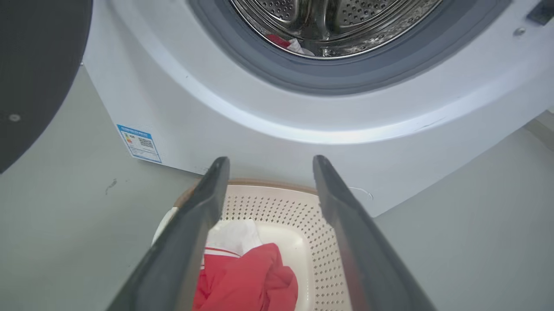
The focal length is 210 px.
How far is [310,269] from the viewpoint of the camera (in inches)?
17.29

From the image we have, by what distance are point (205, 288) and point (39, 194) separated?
1.401 ft

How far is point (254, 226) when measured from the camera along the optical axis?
0.466m

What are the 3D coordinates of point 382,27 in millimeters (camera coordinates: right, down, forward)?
(275, -314, 531)

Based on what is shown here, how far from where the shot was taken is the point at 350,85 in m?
0.279

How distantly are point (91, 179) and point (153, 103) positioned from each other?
0.951 feet

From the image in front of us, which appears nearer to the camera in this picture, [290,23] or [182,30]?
[182,30]

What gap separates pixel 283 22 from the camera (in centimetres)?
58.7

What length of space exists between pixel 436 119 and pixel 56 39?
43.8cm

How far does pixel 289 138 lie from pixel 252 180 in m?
0.103

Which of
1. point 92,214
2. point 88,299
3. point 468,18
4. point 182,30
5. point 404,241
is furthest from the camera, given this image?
point 404,241

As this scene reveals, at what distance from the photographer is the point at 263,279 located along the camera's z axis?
317mm

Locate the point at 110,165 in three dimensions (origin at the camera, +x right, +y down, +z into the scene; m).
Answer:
(-0.391, 0.036, 0.498)

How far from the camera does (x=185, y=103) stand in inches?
13.02

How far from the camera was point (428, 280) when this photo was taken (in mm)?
483

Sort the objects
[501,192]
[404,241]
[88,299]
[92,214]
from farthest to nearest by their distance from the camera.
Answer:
[501,192] → [404,241] → [92,214] → [88,299]

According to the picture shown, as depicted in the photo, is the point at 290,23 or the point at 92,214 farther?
the point at 290,23

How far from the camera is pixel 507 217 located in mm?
645

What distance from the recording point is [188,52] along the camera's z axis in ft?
0.933

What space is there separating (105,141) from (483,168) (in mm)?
1247

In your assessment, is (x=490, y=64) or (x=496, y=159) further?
(x=496, y=159)

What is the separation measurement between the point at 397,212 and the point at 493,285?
287mm

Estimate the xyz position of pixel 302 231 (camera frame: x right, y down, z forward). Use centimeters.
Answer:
(6.2, 18.4, 47.7)
